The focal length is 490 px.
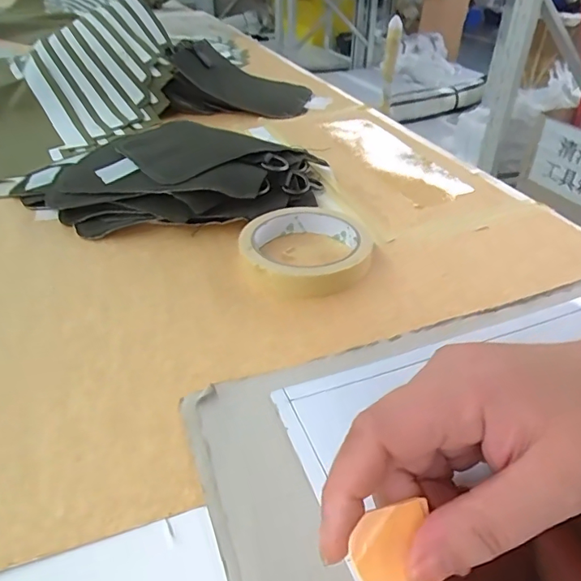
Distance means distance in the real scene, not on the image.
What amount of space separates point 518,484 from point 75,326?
0.265m

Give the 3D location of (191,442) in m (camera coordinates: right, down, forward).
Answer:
(-0.048, 0.074, 0.240)

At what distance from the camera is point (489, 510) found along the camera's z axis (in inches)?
6.24

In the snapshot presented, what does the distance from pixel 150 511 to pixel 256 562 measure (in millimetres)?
52

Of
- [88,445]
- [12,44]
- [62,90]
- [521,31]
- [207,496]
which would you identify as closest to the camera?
[207,496]

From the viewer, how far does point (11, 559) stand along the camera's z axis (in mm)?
195

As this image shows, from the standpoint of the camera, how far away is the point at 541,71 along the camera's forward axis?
2.273 metres

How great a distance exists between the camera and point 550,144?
163.1 centimetres

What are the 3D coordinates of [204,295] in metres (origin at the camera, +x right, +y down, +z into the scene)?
(-0.060, 0.004, 0.346)

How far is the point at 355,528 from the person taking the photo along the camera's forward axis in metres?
0.163

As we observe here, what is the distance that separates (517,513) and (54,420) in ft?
0.711

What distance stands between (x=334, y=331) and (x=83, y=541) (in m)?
0.174

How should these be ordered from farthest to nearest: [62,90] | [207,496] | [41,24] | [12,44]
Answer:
[41,24] → [12,44] → [62,90] → [207,496]

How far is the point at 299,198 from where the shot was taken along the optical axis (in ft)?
1.393

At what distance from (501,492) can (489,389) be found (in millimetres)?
33

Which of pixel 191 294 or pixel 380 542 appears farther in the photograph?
pixel 191 294

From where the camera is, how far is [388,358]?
0.938 ft

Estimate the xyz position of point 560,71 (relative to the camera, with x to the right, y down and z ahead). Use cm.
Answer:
(110.1, -89.5, 201.4)

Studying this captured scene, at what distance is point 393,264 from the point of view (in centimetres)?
36.9

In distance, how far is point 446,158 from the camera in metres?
0.531

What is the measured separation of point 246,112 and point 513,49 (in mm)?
1411

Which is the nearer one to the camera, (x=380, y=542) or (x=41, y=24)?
(x=380, y=542)

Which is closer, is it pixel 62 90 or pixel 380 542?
pixel 380 542
